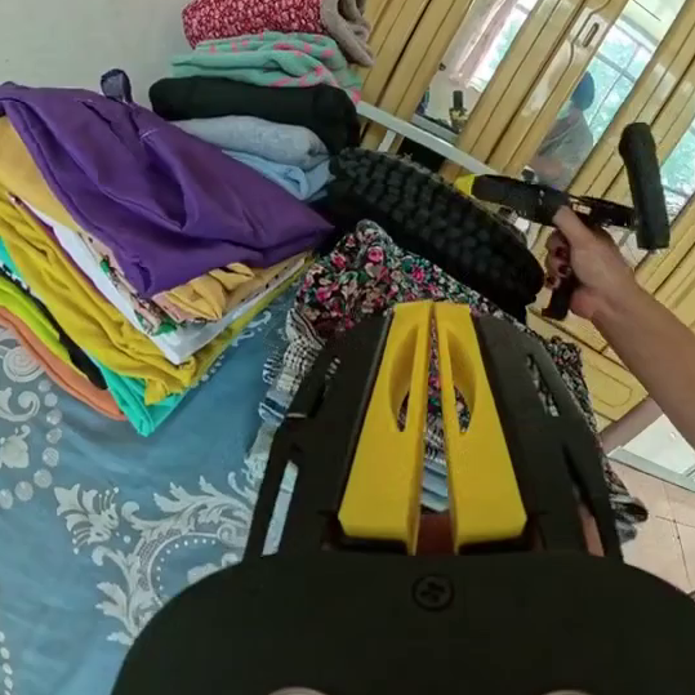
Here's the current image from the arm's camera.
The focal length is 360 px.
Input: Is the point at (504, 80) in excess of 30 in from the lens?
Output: yes
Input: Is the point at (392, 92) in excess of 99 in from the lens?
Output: no
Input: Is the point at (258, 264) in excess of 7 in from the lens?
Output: yes
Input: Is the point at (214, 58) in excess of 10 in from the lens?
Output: yes
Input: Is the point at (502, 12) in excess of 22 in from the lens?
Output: yes
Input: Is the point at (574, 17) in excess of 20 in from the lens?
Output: yes
